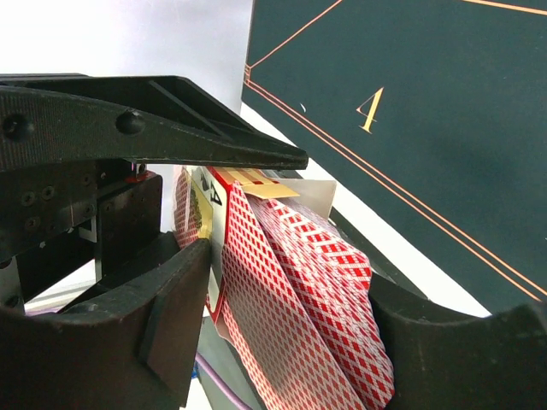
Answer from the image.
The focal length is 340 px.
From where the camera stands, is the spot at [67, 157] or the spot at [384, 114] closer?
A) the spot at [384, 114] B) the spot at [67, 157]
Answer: B
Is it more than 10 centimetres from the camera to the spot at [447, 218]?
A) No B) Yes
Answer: B
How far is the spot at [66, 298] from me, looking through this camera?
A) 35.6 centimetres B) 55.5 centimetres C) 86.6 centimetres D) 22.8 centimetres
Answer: B
